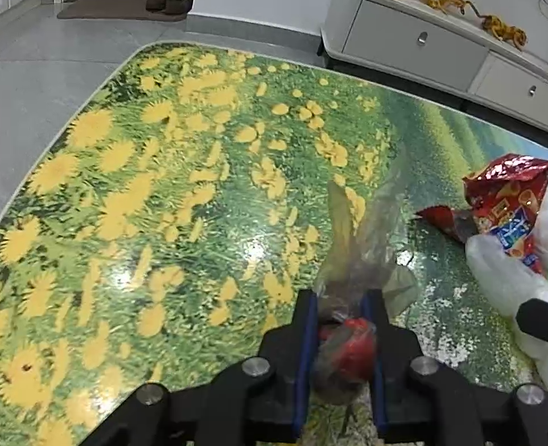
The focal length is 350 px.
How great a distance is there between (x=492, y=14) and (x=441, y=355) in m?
1.717

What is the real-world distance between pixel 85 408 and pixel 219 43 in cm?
150.3

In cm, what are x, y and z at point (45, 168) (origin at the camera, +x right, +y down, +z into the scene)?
(-14.0, -3.0, 17.6)

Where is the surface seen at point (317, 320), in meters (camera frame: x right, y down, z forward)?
(0.013, 0.030, 0.104)

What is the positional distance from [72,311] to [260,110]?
0.181 metres

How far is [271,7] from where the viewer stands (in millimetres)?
1314

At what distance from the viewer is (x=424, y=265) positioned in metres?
0.179

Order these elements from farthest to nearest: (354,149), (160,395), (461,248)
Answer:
1. (354,149)
2. (461,248)
3. (160,395)

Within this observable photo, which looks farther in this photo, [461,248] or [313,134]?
[313,134]

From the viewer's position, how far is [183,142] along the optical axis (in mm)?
209

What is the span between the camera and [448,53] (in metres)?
1.128

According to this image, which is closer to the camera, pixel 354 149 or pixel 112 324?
pixel 112 324

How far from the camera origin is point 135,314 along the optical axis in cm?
13.7

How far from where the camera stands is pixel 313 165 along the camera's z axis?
0.709ft

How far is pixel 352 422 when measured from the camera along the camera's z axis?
0.121 metres

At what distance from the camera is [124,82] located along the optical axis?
0.243 meters

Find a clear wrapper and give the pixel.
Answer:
[345,336]

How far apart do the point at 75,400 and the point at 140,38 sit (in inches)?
61.25
